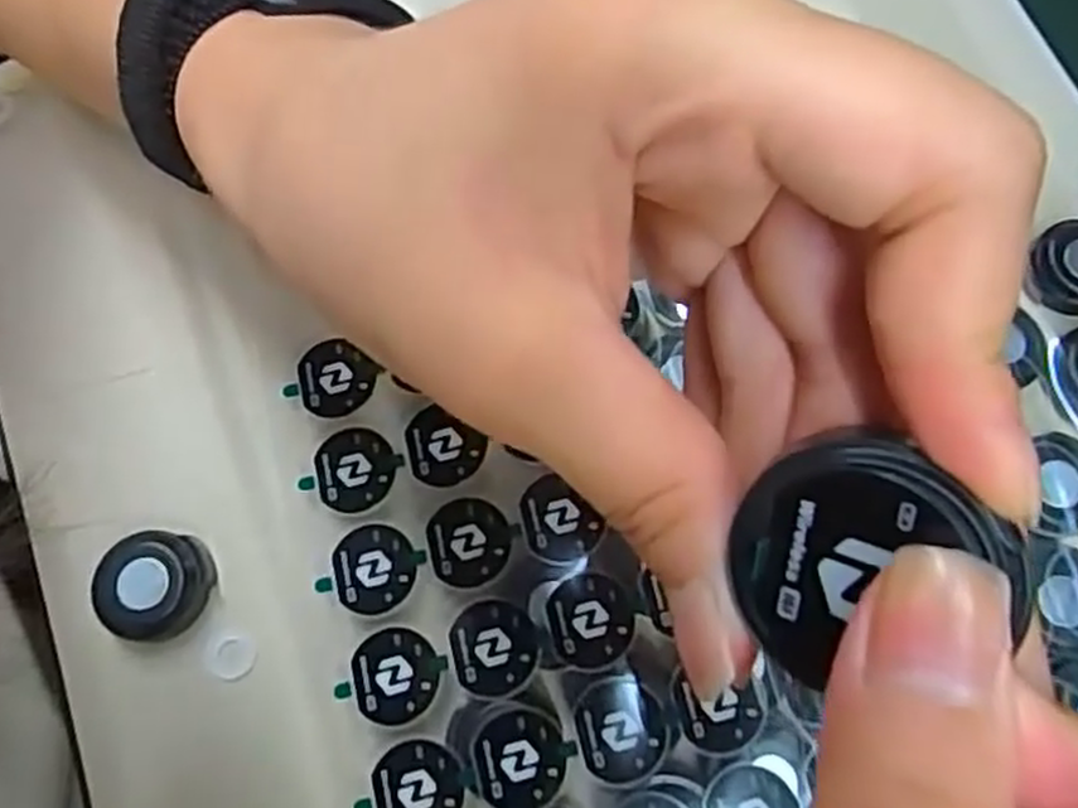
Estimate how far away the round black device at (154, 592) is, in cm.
26.0
